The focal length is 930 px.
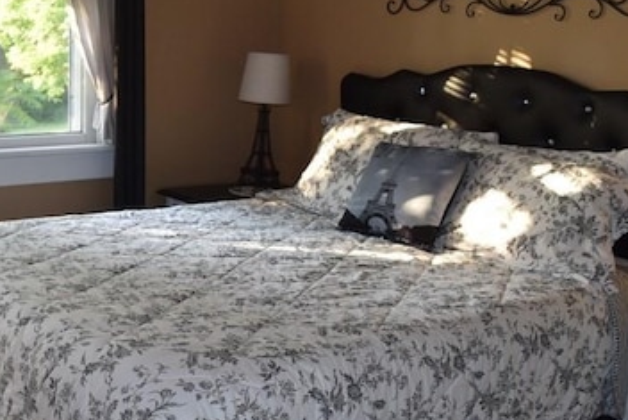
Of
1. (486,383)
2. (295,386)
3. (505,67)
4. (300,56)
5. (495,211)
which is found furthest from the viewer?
(300,56)

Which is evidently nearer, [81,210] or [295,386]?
[295,386]

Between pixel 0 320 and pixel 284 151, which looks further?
pixel 284 151

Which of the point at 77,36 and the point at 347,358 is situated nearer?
the point at 347,358

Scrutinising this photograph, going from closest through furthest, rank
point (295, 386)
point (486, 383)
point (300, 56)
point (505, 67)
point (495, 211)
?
point (295, 386)
point (486, 383)
point (495, 211)
point (505, 67)
point (300, 56)

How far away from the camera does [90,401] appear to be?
191 cm

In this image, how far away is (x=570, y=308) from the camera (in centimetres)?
272

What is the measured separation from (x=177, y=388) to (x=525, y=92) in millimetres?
2184

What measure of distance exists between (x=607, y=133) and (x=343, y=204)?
3.09ft

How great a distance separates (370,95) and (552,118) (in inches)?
35.6

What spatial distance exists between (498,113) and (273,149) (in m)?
1.43

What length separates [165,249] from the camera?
9.62ft

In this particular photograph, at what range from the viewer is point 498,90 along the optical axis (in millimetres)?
3683

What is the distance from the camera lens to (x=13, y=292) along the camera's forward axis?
7.72 ft

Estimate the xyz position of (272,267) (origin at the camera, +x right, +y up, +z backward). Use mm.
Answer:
(-127, -172, -2813)

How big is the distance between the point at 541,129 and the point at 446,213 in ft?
1.95

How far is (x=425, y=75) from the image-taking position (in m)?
3.98

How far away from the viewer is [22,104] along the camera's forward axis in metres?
3.93

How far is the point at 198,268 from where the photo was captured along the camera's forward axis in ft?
8.98

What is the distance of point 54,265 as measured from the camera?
8.62 feet

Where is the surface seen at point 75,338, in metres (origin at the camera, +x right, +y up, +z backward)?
(-0.54, -0.29, -2.08)

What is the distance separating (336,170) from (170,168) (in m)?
1.15

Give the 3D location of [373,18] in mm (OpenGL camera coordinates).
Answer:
(261, 847, -4247)
